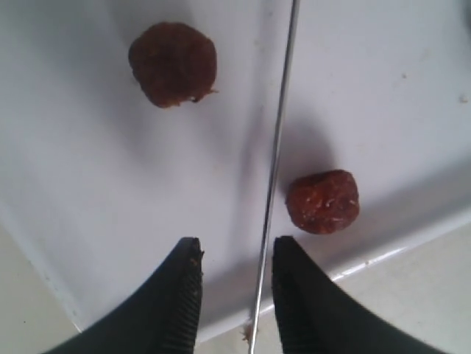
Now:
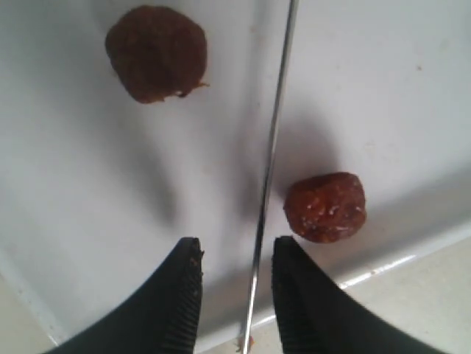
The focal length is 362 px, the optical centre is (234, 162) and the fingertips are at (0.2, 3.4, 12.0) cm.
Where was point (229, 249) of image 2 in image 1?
[237, 241]
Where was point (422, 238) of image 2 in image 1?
[411, 230]
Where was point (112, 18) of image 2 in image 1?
[134, 33]
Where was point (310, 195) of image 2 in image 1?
[309, 190]
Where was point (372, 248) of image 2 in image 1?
[365, 238]
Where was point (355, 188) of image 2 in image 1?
[348, 183]
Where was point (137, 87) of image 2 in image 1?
[157, 94]
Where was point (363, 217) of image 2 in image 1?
[357, 210]
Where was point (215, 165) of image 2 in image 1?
[224, 164]
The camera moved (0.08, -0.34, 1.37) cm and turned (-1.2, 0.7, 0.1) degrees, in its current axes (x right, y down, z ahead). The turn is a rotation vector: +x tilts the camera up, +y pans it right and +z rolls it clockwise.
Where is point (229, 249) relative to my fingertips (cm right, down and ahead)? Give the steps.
In image 1: (237, 241)
Lens distortion: small
With the camera's turn undone = (237, 241) rotated by (1.2, -0.7, -0.1) degrees = (233, 233)
Shift in y = 233 - 249 = -16 px
Pixels from centre = 233 - 162 = 71 px
Depth = (focal length * move down - pixels from centre * move ahead) / shift = (362 * (-0.34) - 71 * 1.37) / (-16) = (-123.08 - 97.27) / (-16) = -220.35 / (-16) = 13.8 cm
Right of the camera = (x - centre x) * depth / focal length = (229 - 234) * 13.8 / 362 = -0.2 cm
Down from the camera = (y - centre y) * depth / focal length = (249 - 162) * 13.8 / 362 = 3.3 cm
Offset = (right, down, depth) - fingertips = (-0.2, 3.3, 13.8) - (0.2, 3.4, 12.0) = (-0.4, -0.1, 1.8) cm
Would closing now pinch that exact spot? no
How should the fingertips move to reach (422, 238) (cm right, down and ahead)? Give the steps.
In image 1: (411, 230)
Lens distortion: small
With the camera's turn undone = (411, 230) rotated by (1.2, -0.7, -0.1) degrees = (405, 222)
Shift in x = 405 - 422 = -17 px
Pixels from centre = 405 - 234 = 171 px
Depth = (focal length * move right - pixels from centre * move ahead) / shift = (362 * 0.08 - 171 * 1.37) / (-17) = (28.96 - 234.27) / (-17) = -205.31 / (-17) = 12.1 cm
Right of the camera = (x - centre x) * depth / focal length = (422 - 234) * 12.1 / 362 = 6.3 cm
Down from the camera = (y - centre y) * depth / focal length = (238 - 162) * 12.1 / 362 = 2.5 cm
Offset = (right, down, depth) - fingertips = (6.3, 2.5, 12.1) - (0.2, 3.4, 12.0) = (6.1, -0.9, 0.1) cm
Would closing now pinch that exact spot? no
